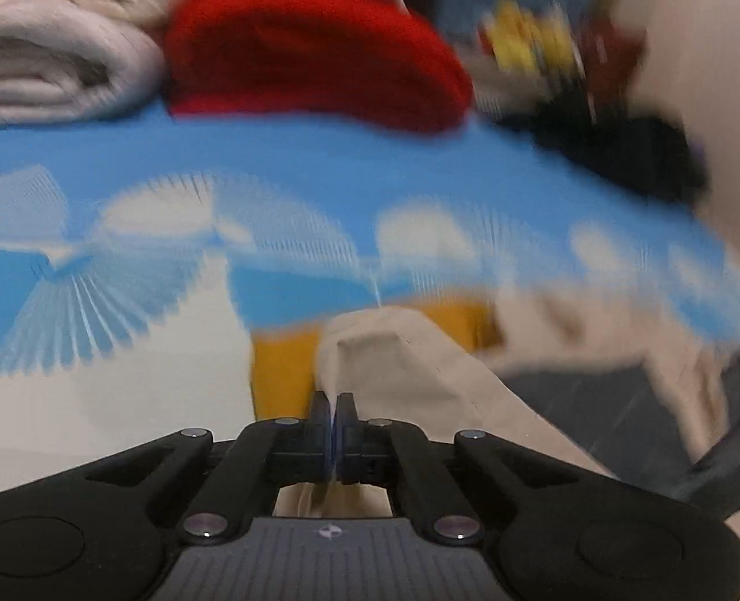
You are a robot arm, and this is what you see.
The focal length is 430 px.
Q: Let me check the distance from point column 299, row 75 to point column 466, row 26.
1) 78.2 cm
2) 39.9 cm
3) 153.0 cm
A: 3
Q: Now find how far point column 136, row 65 is from point column 295, row 217.
1) 14.8 cm
2) 67.2 cm
3) 24.6 cm
4) 40.6 cm
A: 4
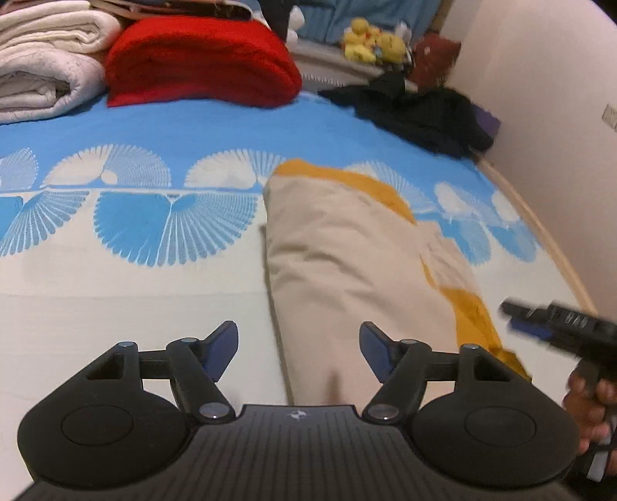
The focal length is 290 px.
Q: Let me check the distance from point column 356, row 76 to point column 88, row 131.
1) 263.2 cm
2) 123.2 cm
A: 2
Q: Now find how far point column 127, row 40 is from point column 243, row 214.
1) 62.4 cm
2) 36.4 cm
3) 12.4 cm
4) 21.2 cm
A: 1
